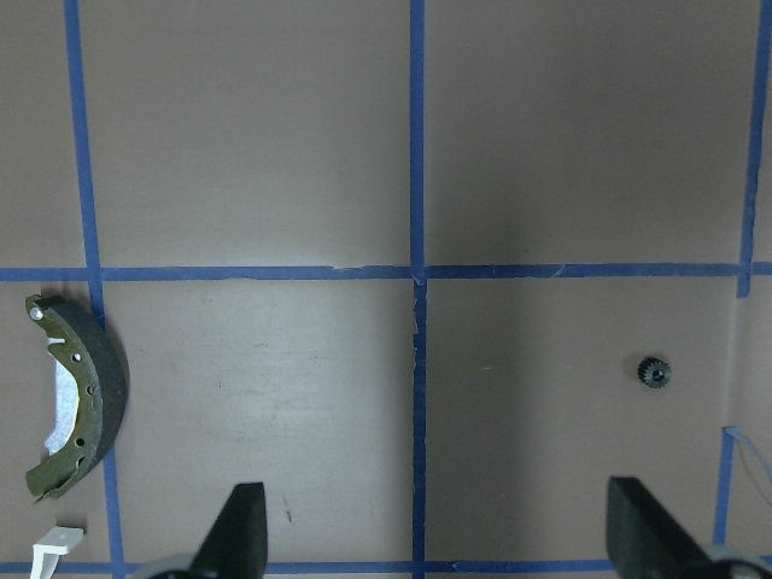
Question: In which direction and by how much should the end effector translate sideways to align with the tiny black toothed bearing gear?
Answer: 18.8 centimetres to the right or so.

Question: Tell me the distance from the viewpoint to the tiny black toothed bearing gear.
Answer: Depth: 42.5 centimetres.

